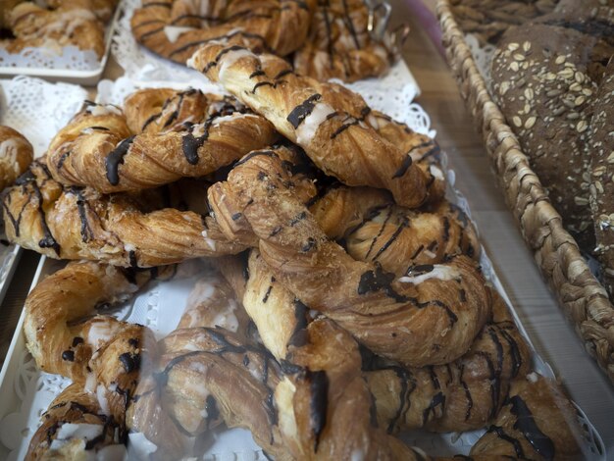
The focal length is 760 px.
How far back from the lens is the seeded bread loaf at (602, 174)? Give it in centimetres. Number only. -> 44.7
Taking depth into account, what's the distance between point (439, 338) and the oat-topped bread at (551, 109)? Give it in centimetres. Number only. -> 19.5
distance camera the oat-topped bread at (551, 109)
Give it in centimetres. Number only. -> 50.5
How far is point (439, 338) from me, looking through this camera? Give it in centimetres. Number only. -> 40.3
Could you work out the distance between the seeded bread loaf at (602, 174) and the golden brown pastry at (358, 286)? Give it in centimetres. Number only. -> 16.7
